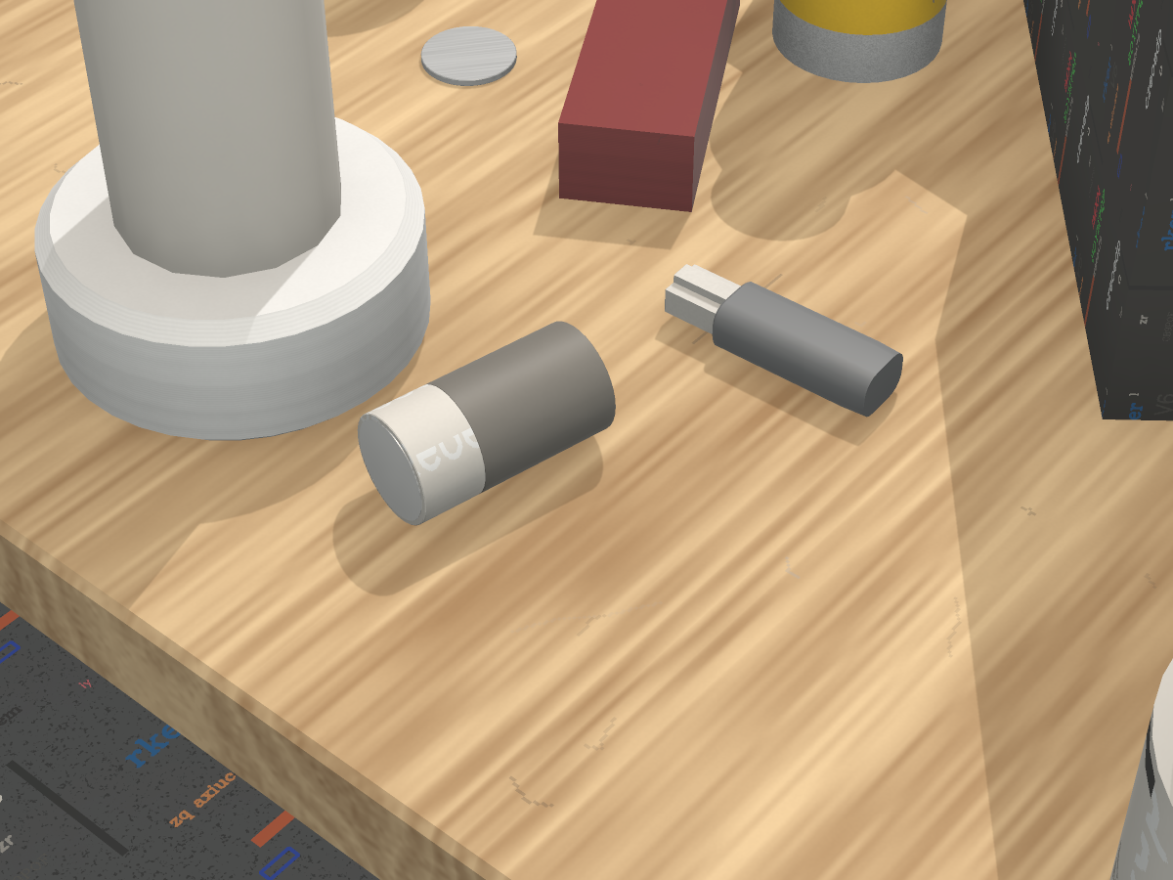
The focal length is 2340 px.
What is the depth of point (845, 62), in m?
0.613
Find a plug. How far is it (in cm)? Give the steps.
Location: (787, 338)
Edges: (671, 283), (894, 390)
Size in pixels = sqrt((894 - 671)^2 + (390 - 283)^2) = 247 px
Physical size: about 5.8 cm
Depth = focal length * physical size / size in pixels = 2340 * 5.8 / 247 = 54.9 cm
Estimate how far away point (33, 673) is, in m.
1.311
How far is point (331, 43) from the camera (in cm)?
63.0
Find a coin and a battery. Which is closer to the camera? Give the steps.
Coin: at (468, 56), depth: about 62.2 cm
Battery: at (486, 421), depth: about 48.9 cm
Depths: 48.9 < 62.2
Closer to the camera: battery
